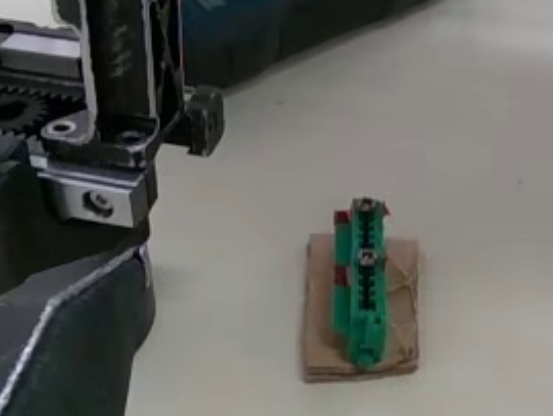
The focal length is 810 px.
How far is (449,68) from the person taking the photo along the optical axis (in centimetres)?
31.1

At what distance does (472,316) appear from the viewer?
204 millimetres

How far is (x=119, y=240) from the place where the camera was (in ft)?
0.574

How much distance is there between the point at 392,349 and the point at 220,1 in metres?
0.151

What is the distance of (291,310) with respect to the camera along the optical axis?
20.9 centimetres

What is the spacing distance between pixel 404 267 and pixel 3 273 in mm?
105

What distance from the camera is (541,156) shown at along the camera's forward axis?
0.861ft

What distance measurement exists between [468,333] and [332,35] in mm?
159

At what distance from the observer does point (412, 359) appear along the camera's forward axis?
0.192m

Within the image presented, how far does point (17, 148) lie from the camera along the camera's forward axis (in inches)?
6.00

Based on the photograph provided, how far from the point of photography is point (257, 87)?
29.9 centimetres

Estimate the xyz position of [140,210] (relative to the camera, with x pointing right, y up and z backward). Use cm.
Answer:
(-2.5, 0.0, -15.6)

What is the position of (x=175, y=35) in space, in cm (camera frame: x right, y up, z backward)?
(-1.9, 3.3, -16.0)

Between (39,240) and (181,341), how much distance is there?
53 millimetres

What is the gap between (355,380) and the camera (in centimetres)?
19.0

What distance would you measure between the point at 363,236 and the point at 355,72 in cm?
11.6

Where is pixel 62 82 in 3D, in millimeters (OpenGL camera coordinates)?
(-46, 27, -181)
